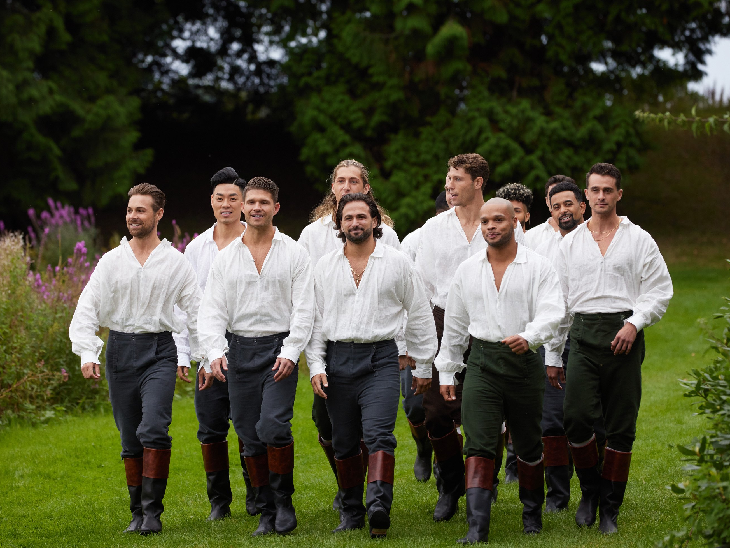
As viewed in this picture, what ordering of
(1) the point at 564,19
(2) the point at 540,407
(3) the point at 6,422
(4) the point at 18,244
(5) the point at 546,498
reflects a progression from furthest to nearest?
1. (1) the point at 564,19
2. (4) the point at 18,244
3. (3) the point at 6,422
4. (5) the point at 546,498
5. (2) the point at 540,407

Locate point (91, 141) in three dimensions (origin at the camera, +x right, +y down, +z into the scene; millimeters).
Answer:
(-5584, -2703, 34629)

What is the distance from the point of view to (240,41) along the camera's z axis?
49.4 m

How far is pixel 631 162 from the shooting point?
122 ft

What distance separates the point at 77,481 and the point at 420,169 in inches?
881

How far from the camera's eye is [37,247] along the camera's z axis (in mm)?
29689

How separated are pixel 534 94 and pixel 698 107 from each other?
55.0ft

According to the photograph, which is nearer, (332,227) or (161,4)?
(332,227)

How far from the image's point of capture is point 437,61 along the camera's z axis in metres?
36.1

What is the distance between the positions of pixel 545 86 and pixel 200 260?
2568 cm

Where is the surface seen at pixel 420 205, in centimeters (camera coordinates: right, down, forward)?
(115, -143, 3535)

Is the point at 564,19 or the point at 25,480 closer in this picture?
the point at 25,480

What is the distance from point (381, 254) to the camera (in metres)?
11.3

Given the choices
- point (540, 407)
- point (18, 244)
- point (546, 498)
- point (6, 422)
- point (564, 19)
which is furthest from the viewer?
point (564, 19)

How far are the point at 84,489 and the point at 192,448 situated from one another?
8.92ft

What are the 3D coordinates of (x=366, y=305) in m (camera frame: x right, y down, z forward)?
(0.01, 0.21, 11.01)

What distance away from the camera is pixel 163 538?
11.1 m

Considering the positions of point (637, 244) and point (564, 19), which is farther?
point (564, 19)

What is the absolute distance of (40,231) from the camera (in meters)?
30.0

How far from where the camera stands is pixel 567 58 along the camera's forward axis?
119 ft

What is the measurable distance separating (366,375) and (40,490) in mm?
4325

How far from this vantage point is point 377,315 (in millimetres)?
11000

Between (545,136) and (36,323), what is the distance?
18984 millimetres
